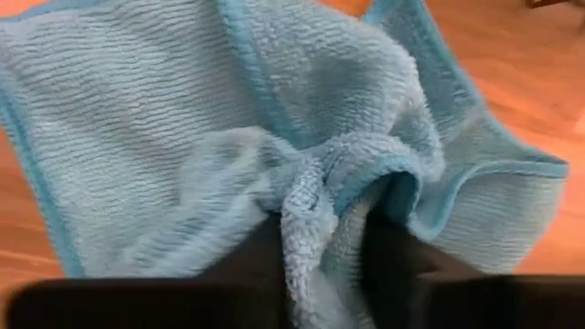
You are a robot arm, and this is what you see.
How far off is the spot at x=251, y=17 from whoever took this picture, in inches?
Around 4 in.
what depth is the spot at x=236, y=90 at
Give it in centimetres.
Around 10 cm.
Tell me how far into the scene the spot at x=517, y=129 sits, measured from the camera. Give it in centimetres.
Around 11 cm.
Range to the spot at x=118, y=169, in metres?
Around 0.10 m.
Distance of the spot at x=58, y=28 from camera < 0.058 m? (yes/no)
No.
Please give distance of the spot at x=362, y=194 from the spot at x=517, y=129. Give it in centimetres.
Around 7 cm.
